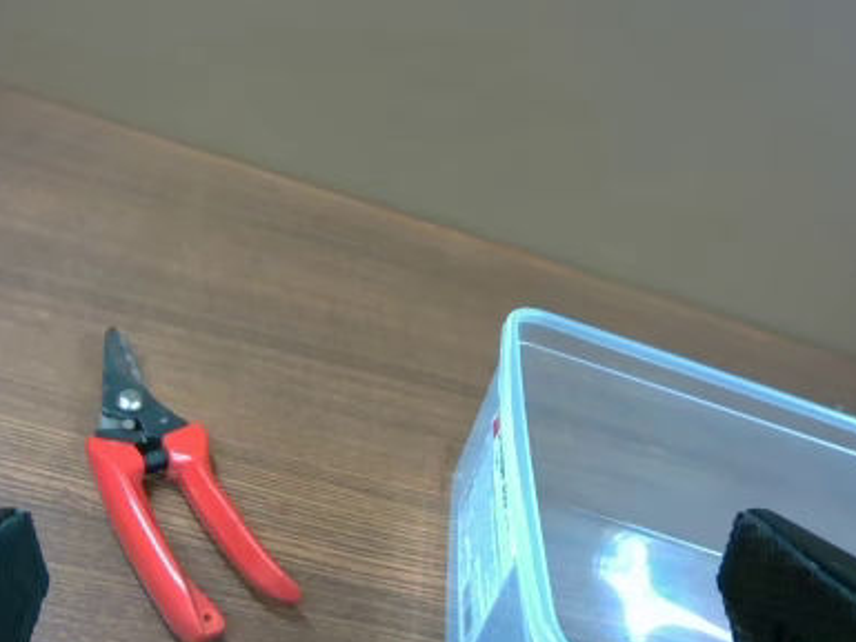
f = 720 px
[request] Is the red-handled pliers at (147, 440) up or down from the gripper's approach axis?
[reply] down
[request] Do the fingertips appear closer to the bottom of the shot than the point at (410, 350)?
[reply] yes
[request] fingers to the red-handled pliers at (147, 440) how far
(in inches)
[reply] about 9.4 in
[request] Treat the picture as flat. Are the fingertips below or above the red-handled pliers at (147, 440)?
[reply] below
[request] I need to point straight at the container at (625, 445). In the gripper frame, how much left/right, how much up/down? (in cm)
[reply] 11.5 cm to the right, 15.0 cm down
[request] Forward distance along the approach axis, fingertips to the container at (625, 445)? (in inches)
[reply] about 8.3 in
